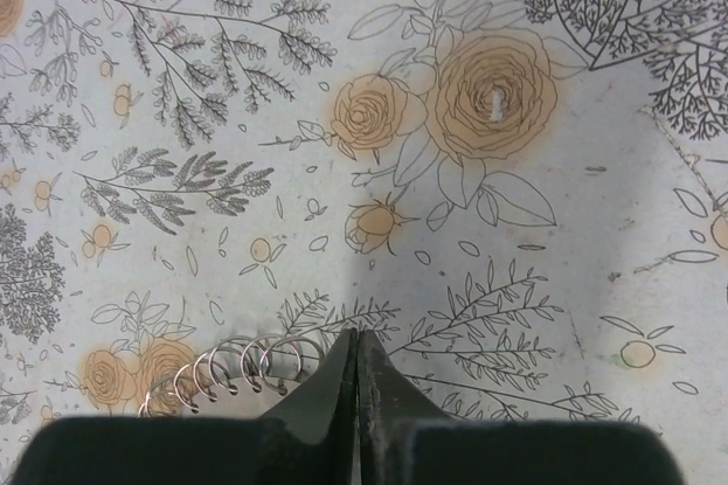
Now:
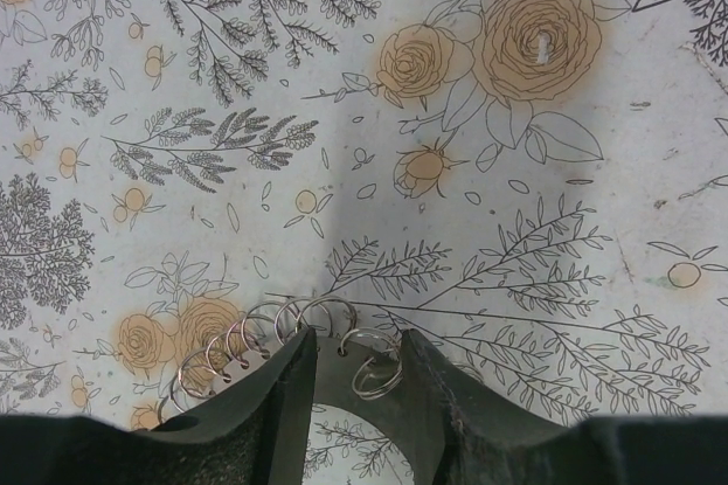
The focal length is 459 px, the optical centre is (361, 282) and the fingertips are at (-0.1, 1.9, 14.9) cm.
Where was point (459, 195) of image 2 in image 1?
[409, 254]
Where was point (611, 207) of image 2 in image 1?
[563, 276]
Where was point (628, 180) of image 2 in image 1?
[581, 249]
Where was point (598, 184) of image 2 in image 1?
[551, 251]
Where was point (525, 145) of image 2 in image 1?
[476, 205]
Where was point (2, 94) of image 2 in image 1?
out of view
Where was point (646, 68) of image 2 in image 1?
[603, 131]
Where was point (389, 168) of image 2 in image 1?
[341, 221]
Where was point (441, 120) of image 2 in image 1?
[393, 175]
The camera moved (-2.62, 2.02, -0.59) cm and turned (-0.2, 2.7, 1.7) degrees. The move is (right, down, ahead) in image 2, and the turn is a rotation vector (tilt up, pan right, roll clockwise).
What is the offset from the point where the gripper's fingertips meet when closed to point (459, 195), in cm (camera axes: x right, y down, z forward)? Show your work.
Match in image 1: (409, 254)
Lens distortion: small
Without the rotation = (409, 254) rotated by (0.2, -2.7, -1.7) degrees = (386, 251)
Shift in x = 386 - 459 = -73 px
Pixels from centre = 386 - 361 = 25 px
Depth = (focal length × move right - pixels from centre × move ahead) / shift = (459 × (-2.62) - 25 × (-0.59)) / (-73) = (-1202.58 - (-14.75)) / (-73) = -1187.83 / (-73) = 16.3 cm
Right of the camera = (x - centre x) × depth / focal length = (459 - 361) × 16.3 / 459 = 3.5 cm
Down from the camera = (y - centre y) × depth / focal length = (195 - 282) × 16.3 / 459 = -3.1 cm
From the fingertips = (right, down, depth) - fingertips = (3.5, -3.1, 16.3) - (-0.1, 1.9, 14.9) = (3.6, -5.0, 1.4) cm
Between the fingers? no
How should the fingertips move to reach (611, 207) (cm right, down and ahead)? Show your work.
Match in image 1: (563, 276)
Lens distortion: small
Without the rotation = (563, 276) rotated by (0.2, -2.7, -1.7) degrees = (537, 269)
Shift in x = 537 - 611 = -74 px
Pixels from centre = 537 - 361 = 176 px
Depth = (focal length × move right - pixels from centre × move ahead) / shift = (459 × (-2.62) - 176 × (-0.59)) / (-74) = (-1202.58 - (-103.84)) / (-74) = -1098.74 / (-74) = 14.8 cm
Right of the camera = (x - centre x) × depth / focal length = (611 - 361) × 14.8 / 459 = 8.1 cm
Down from the camera = (y - centre y) × depth / focal length = (207 - 282) × 14.8 / 459 = -2.4 cm
From the fingertips = (right, down, depth) - fingertips = (8.1, -2.4, 14.8) - (-0.1, 1.9, 14.9) = (8.2, -4.3, -0.1) cm
Between the fingers? no
